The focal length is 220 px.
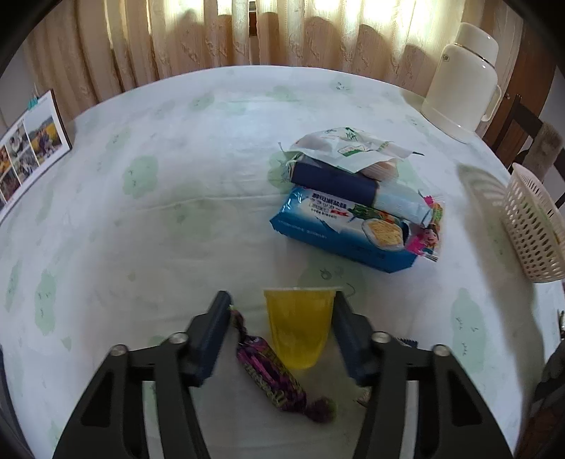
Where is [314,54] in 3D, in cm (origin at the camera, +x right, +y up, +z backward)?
(12.7, 71.7, -61.1)

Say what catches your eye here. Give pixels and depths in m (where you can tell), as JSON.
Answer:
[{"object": "cloth-covered bench", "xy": [169, 197], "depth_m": 0.165}, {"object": "cream perforated basket", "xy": [532, 228]}, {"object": "blue cracker pack", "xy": [348, 228], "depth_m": 0.128}, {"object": "purple twist-wrapped candy", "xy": [273, 380], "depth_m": 0.093}, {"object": "yellow plastic jelly cup", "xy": [299, 326], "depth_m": 0.099}, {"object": "white-green packet", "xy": [348, 149], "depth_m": 0.140}]

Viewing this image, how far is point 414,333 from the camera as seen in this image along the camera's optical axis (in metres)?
0.114

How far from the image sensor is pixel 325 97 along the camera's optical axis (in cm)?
28.2

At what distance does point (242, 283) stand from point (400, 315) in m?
0.105

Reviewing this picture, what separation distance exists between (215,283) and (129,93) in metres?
0.400

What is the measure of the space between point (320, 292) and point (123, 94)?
458 mm

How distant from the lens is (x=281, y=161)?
192 millimetres

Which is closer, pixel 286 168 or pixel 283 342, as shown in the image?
pixel 283 342

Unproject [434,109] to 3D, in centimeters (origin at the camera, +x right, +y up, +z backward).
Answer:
(28.5, 24.0, -27.3)

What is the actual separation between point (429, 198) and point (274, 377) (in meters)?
0.185

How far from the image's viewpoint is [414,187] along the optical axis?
18.6 centimetres

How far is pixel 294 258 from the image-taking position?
0.141 metres

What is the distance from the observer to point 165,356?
0.062 m

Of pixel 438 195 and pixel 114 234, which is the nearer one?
pixel 114 234

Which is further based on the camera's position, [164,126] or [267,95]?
[267,95]

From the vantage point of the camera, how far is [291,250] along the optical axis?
144mm

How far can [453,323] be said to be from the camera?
116 millimetres
